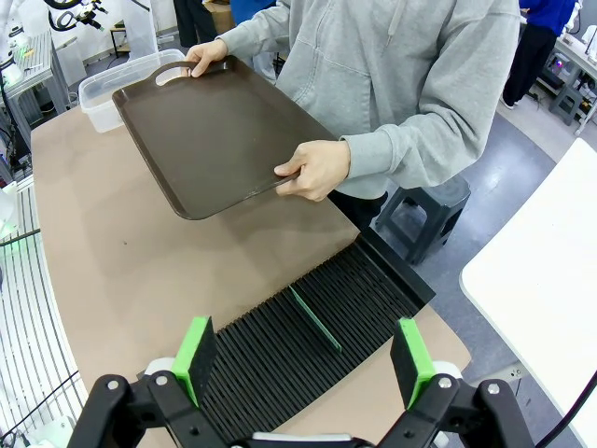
Prompt: need distance the dark brown tray at pixel 211,131 to point 548,271
Response: Estimated: 807 millimeters.

Prompt: need distance point 487,329 to point 538,417
Response: Estimated: 545 millimeters.

Prompt: need distance point 280,136 to point 370,100
Response: Estimated: 177 millimeters.

Prompt: need distance point 165,201 to point 305,378
Response: Estimated: 452 millimeters.

Prompt: distance camera the dark brown tray at pixel 211,131
Response: Close to 563 millimeters.

Prompt: If I'm looking through this camera, how far away is point 548,271?
Response: Around 641 millimeters.

Prompt: Tell me how far into the scene point 165,201 sits, measured from the camera.
Response: I'd estimate 668 millimeters.

Prompt: which of point 370,100 and point 538,417 does the camera see from farther away
Response: Point 538,417 is deeper.

